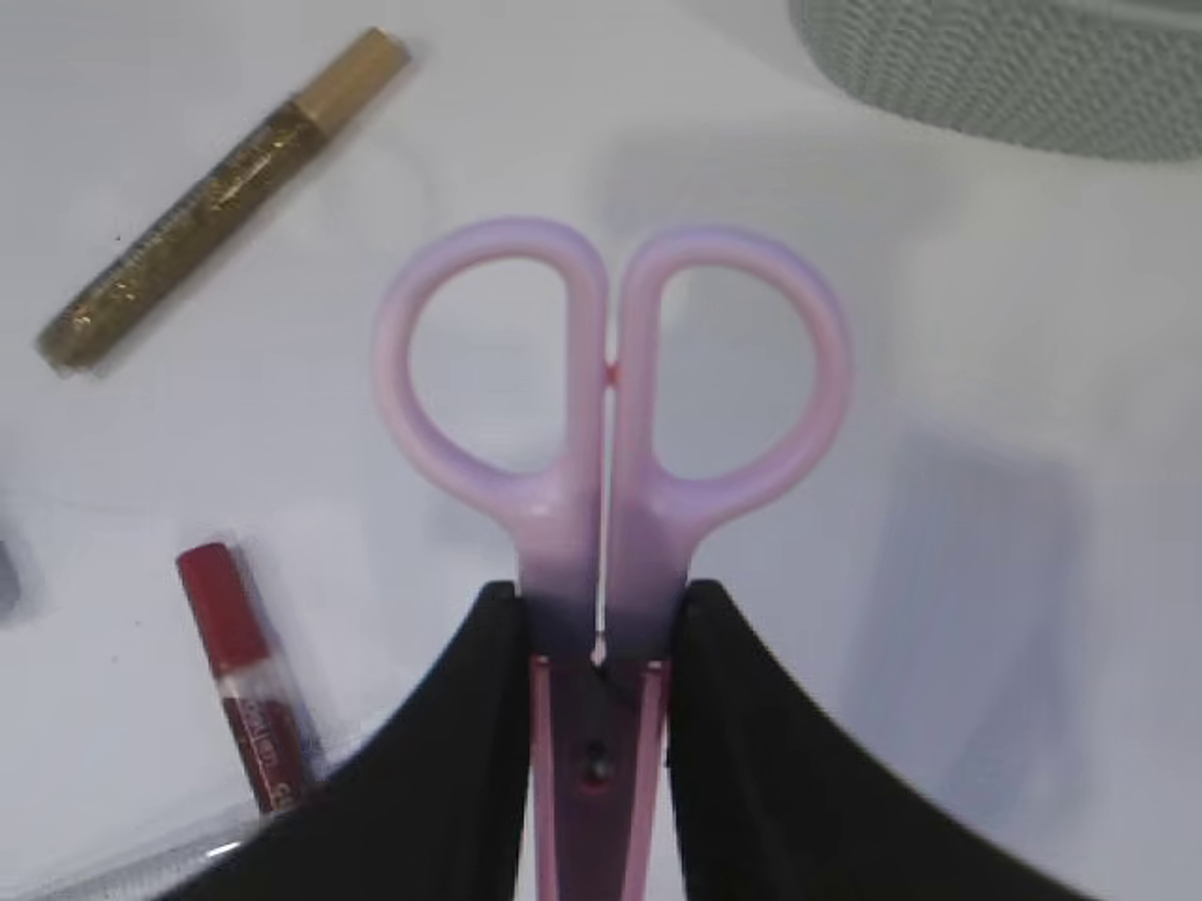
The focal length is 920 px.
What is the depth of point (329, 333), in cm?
25.7
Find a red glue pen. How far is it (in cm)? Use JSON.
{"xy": [256, 704], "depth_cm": 22.9}
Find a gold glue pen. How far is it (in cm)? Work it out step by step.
Position in the image: (119, 299)
Edge pixels: (51, 363), (391, 40)
Span in pixels = √((391 − 51)² + (363 − 40)²) = 469 px
True span ≈ 12.9 cm
Distance from the camera = focal length × true span / span in pixels = 920 × 12.9 / 469 = 25.3 cm
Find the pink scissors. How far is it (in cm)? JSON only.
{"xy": [598, 684], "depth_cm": 11.5}
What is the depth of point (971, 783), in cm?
22.1
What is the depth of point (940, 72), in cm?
21.9
